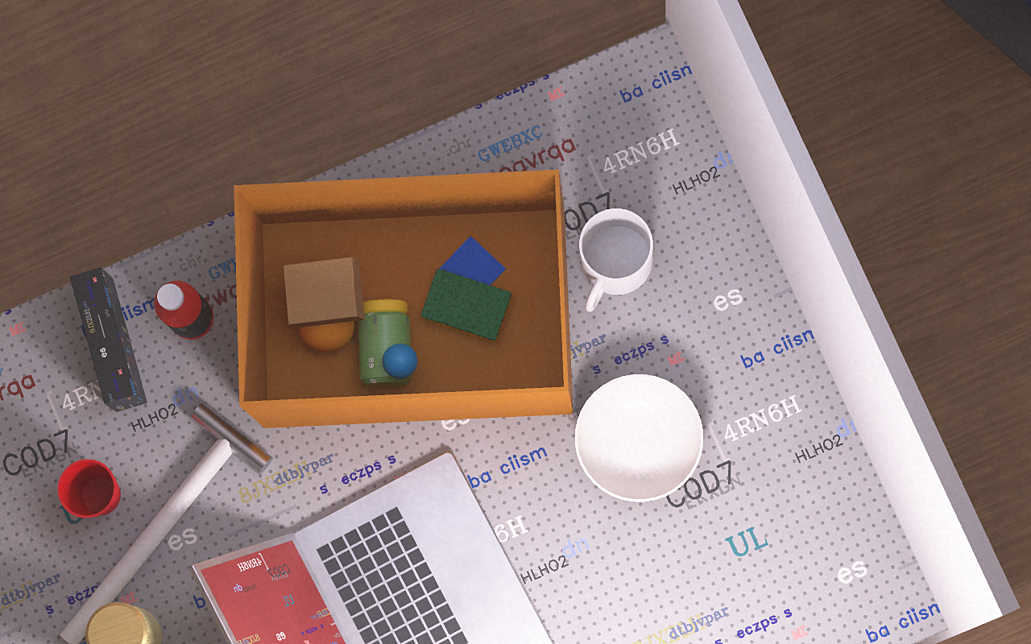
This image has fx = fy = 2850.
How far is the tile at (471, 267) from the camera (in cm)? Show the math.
Actual span ~ 5.9 cm
Endpoints: (455, 252), (490, 284)
Apparent span = sqrt((490 - 455)**2 + (284 - 252)**2) = 47 px
Depth = focal length * actual span / apparent span = 2850 * 5.9 / 47 = 357.8 cm
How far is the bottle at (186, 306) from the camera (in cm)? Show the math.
Actual span ~ 5.3 cm
Endpoints: (168, 325), (199, 294)
Apparent span = sqrt((199 - 168)**2 + (325 - 294)**2) = 44 px
Depth = focal length * actual span / apparent span = 2850 * 5.3 / 44 = 343.3 cm
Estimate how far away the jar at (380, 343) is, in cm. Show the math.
Actual span ~ 6.2 cm
Endpoints: (358, 344), (410, 342)
Apparent span = sqrt((410 - 358)**2 + (344 - 342)**2) = 52 px
Depth = focal length * actual span / apparent span = 2850 * 6.2 / 52 = 339.8 cm
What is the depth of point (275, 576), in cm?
340.6
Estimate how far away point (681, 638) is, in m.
3.444
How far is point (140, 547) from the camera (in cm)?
346.6
